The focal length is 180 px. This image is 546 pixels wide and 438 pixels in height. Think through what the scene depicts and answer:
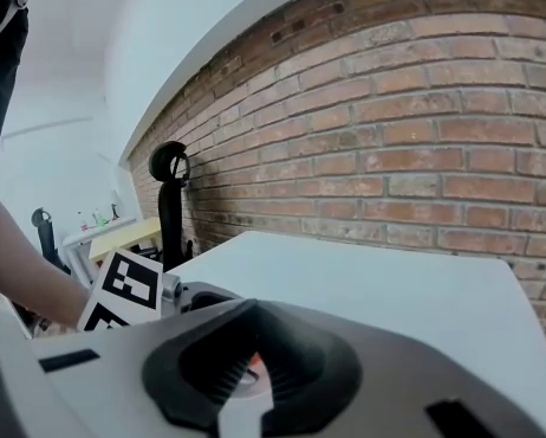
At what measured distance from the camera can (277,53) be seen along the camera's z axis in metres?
0.40

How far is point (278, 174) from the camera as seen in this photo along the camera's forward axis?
544 millimetres

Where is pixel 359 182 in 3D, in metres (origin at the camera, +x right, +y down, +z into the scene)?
(0.211, -0.087, 0.407)

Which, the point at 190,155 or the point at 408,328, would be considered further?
the point at 190,155

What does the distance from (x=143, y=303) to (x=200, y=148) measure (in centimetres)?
76.5

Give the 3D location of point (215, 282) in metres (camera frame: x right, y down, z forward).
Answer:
(-0.135, 0.150, 0.400)

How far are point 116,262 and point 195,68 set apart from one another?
2.416 ft

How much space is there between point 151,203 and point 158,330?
1745mm

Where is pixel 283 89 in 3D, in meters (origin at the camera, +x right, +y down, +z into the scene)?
(0.030, -0.364, 0.438)

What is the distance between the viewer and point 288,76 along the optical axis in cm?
41.4

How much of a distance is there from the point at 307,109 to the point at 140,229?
50.56 inches

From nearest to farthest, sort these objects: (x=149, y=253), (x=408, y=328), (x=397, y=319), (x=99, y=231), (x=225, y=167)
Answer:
(x=408, y=328) < (x=397, y=319) < (x=225, y=167) < (x=149, y=253) < (x=99, y=231)

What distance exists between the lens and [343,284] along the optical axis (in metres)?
0.33

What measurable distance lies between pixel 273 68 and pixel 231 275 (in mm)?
584

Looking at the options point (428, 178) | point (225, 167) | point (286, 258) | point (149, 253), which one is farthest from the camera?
point (149, 253)

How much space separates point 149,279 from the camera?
0.15m

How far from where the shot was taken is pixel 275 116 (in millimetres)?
481

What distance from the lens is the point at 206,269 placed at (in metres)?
0.46

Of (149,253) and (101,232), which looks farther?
(101,232)

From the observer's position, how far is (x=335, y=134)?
40.4 cm

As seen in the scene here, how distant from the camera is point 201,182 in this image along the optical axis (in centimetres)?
82.0

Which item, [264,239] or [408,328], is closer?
[408,328]

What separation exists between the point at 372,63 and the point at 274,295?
1.768ft
